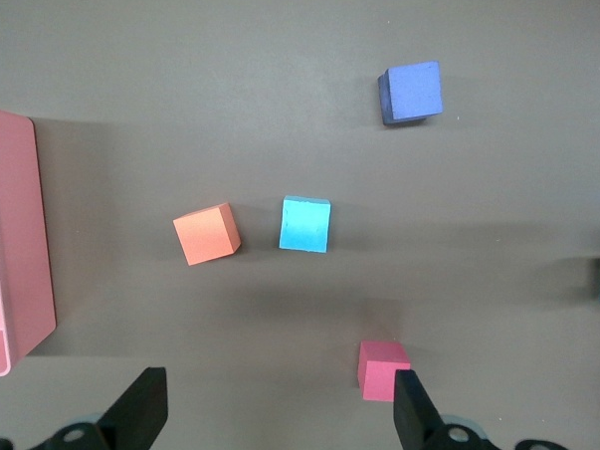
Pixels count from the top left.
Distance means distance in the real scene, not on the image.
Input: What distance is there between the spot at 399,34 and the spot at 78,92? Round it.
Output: 42 cm.
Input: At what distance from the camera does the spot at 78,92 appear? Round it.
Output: 51 cm.
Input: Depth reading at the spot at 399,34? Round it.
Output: 49 cm.
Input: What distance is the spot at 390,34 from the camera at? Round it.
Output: 49 cm.
